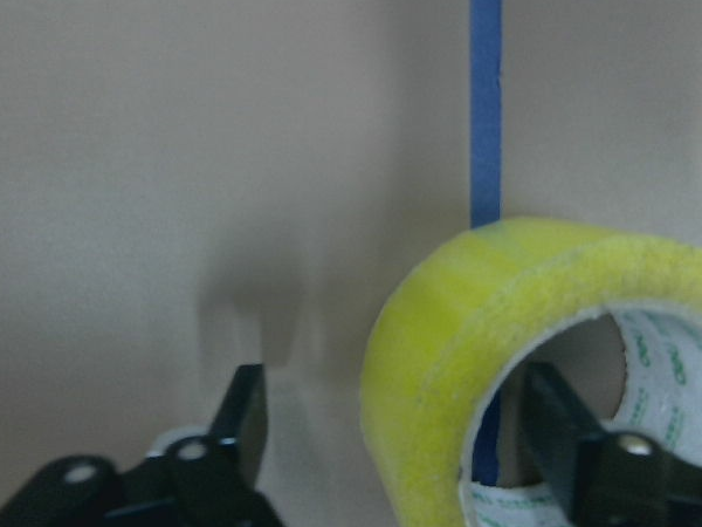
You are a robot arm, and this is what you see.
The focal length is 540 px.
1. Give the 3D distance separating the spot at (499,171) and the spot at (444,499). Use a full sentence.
From the spot at (499,171) to the spot at (444,499) it is 97 mm.
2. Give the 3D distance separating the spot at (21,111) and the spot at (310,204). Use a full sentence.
From the spot at (21,111) to the spot at (310,204) it is 81 mm.
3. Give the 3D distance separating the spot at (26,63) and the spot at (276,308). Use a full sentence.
From the spot at (26,63) to the spot at (276,308) it is 94 mm.
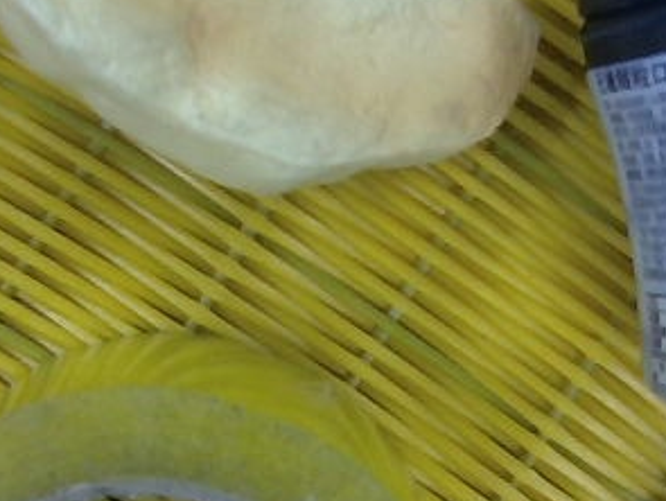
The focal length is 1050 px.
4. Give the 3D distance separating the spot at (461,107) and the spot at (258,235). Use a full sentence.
From the spot at (461,107) to the spot at (258,235) it is 53 mm.
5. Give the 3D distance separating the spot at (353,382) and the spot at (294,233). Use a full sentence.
From the spot at (353,382) to the spot at (294,233) it is 33 mm.
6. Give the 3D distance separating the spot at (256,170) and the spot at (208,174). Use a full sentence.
From the spot at (256,170) to the spot at (208,174) it is 11 mm.
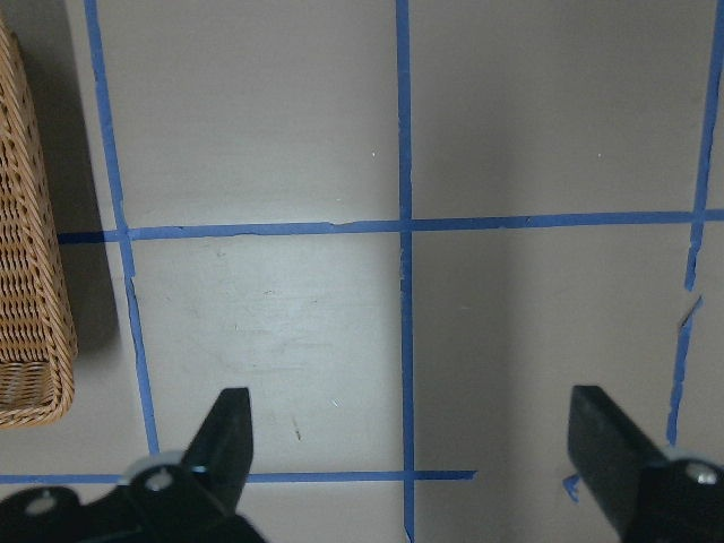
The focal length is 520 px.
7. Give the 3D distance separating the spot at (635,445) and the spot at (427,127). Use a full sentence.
From the spot at (635,445) to the spot at (427,127) it is 351 mm.
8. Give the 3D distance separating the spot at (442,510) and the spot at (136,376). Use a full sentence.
From the spot at (442,510) to the spot at (136,376) it is 303 mm.
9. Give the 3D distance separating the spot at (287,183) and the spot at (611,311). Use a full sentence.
From the spot at (287,183) to the spot at (611,311) it is 292 mm.
